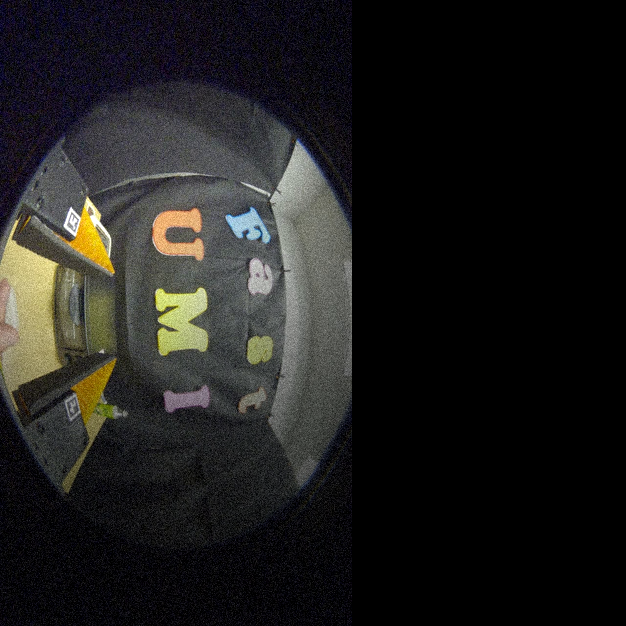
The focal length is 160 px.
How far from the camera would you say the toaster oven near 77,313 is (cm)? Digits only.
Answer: 34.5
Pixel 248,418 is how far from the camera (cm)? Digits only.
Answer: 90.5
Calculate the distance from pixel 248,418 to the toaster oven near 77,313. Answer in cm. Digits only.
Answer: 138.6
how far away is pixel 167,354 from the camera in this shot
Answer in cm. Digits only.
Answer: 82.9
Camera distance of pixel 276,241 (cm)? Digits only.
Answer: 77.8
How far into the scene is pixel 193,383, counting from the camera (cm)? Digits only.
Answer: 85.6
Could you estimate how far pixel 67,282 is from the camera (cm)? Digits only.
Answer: 34.5
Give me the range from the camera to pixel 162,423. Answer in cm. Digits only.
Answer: 85.8
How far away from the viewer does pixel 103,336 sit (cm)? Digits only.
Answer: 47.2
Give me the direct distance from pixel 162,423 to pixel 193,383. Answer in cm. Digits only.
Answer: 37.8
